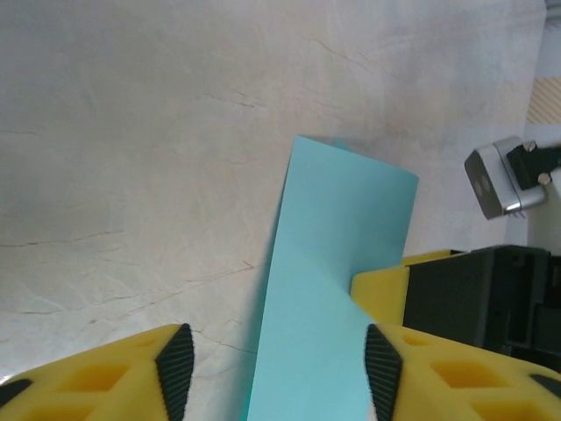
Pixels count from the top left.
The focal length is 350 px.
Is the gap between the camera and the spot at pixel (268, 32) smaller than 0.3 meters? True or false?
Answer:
True.
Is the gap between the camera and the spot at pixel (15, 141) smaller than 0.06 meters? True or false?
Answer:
False.
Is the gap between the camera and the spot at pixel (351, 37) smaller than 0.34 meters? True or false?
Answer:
True.
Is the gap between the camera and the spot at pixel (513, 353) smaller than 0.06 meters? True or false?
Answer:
False.
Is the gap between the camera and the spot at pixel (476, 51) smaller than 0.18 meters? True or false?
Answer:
False.
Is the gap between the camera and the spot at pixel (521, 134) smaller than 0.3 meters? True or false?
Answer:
False.
